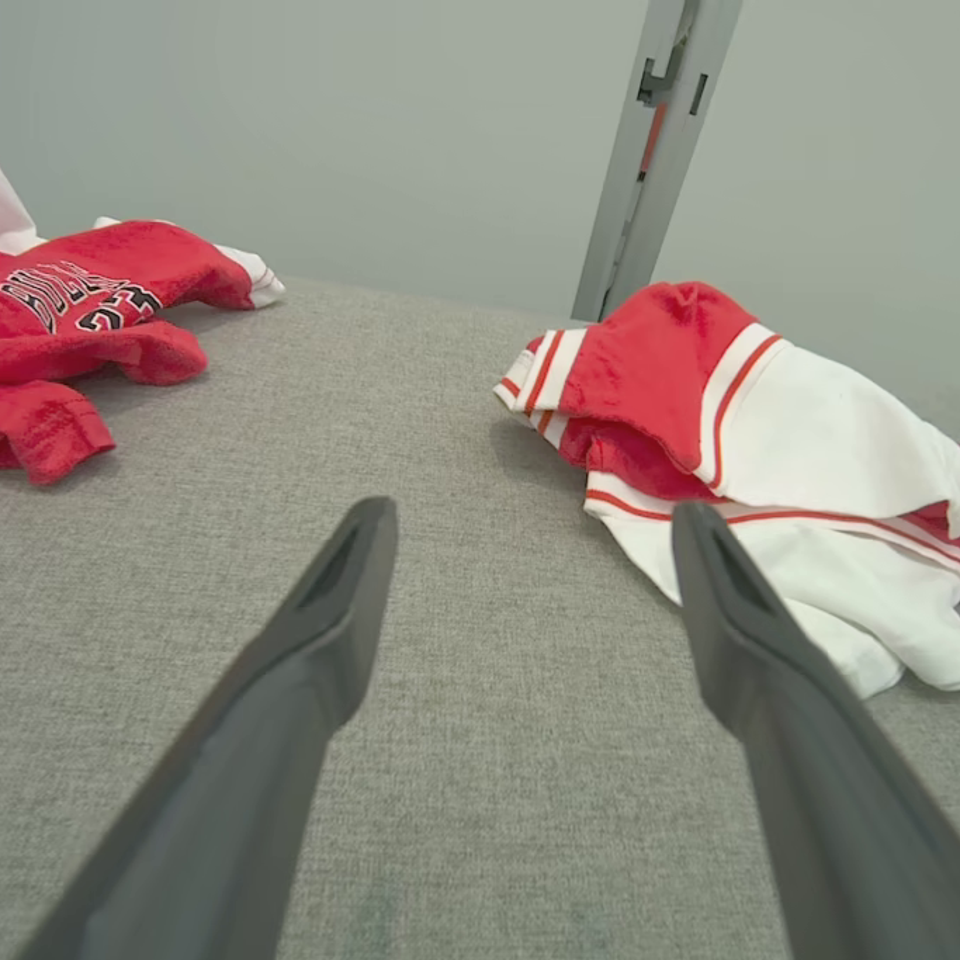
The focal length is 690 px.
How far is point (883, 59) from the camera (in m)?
0.627
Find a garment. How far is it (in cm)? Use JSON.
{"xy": [672, 398], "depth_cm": 26.2}
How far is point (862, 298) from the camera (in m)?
0.778
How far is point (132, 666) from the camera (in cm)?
18.5
